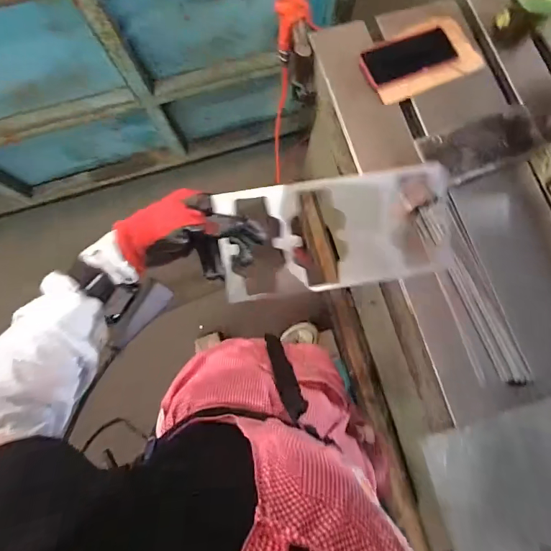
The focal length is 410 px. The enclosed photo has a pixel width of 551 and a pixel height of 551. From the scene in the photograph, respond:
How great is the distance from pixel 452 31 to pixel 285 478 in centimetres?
74.3

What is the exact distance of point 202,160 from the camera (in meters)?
1.597

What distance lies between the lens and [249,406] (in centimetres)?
48.8

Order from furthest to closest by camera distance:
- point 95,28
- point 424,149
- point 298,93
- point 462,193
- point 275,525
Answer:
1. point 95,28
2. point 298,93
3. point 462,193
4. point 424,149
5. point 275,525

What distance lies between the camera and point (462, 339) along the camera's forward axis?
1.911 ft

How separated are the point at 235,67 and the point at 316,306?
793 mm

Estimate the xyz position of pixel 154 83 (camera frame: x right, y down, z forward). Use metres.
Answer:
(-0.339, -0.545, 1.081)

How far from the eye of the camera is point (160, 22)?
923 millimetres

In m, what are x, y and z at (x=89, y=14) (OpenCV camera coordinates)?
(-0.387, -0.545, 0.785)

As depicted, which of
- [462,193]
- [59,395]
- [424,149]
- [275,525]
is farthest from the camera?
[462,193]

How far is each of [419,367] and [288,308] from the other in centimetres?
76.9

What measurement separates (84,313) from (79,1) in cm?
72.0

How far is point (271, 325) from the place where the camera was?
1412 mm

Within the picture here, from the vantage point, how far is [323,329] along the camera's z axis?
137.6cm

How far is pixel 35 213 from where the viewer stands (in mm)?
1654

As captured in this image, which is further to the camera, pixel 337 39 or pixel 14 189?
pixel 14 189

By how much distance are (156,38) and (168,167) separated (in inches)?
25.64

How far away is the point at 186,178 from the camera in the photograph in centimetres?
162.3

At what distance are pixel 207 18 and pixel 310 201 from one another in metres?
0.810

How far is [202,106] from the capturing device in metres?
1.426

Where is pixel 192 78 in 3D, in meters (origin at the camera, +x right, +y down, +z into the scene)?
(-0.240, -0.576, 1.106)

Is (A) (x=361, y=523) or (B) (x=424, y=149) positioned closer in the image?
(A) (x=361, y=523)

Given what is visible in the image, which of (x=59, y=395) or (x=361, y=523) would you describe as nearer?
(x=361, y=523)
